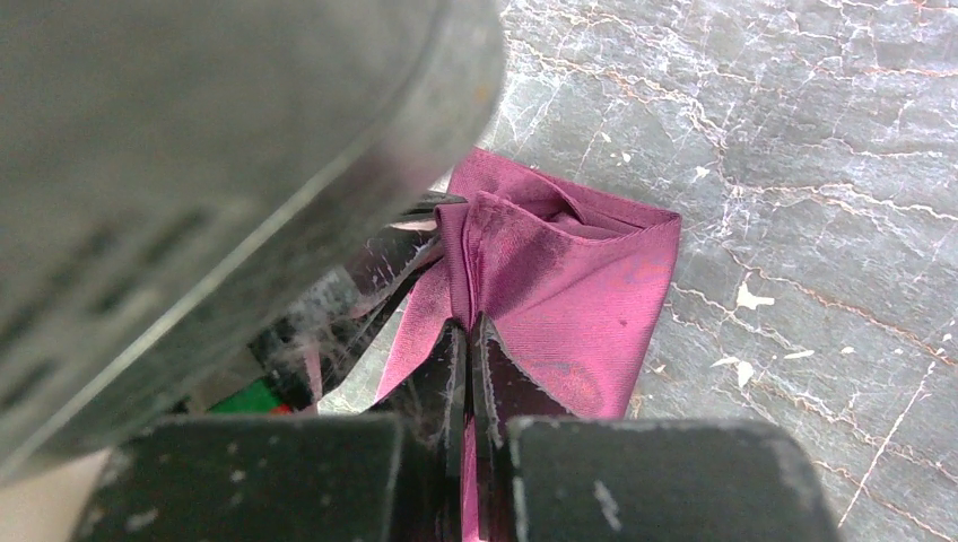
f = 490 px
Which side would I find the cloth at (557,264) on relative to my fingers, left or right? right
